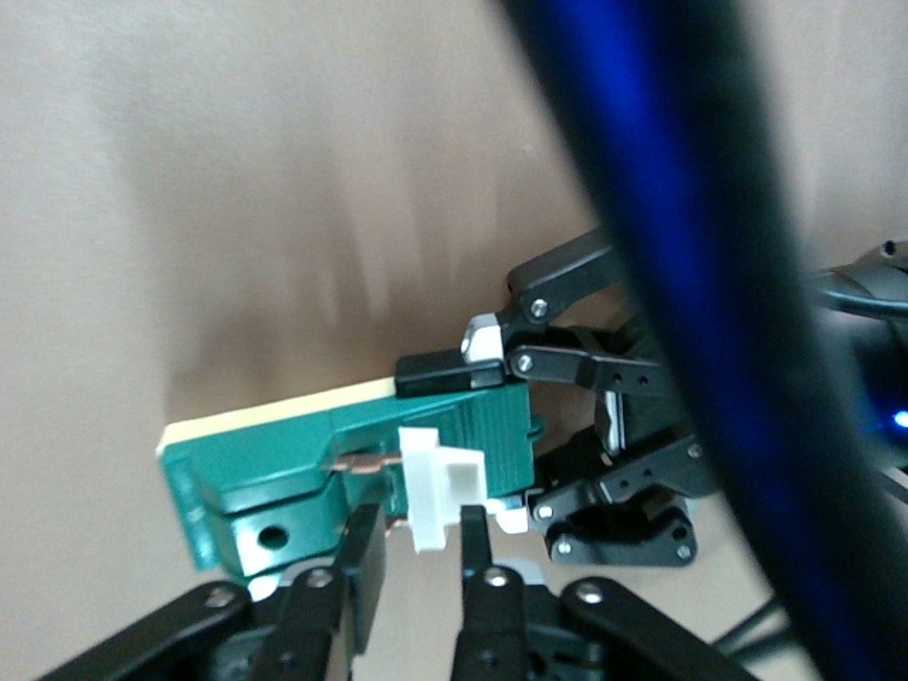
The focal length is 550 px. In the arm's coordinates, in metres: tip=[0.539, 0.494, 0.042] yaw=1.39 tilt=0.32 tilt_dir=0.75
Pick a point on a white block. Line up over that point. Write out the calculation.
White block: at (443, 490)
Going straight down, the gripper lands at: (417, 532)
Gap right in the image ≈ 0.009 m
Gap up in the image ≈ 0.011 m
Image right, in the arm's axes = (cos(yaw), sin(yaw)) = (cos(1.39), sin(1.39)) = (0.180, 0.984)
Image up, in the arm's axes = (-sin(yaw), cos(yaw)) = (-0.984, 0.180)
Move = gap right × image right + gap up × image up = 0.009 × (0.180, 0.984) + 0.011 × (-0.984, 0.180) = (-0.009, 0.011) m
Target = tip + move = (0.539, 0.494) + (-0.009, 0.011) = (0.530, 0.505) m
Distance to move = √((-0.009)² + 0.011²) = 0.014 m
Already lined up (within 0.02 m)? 0.014 < 0.02, so yes
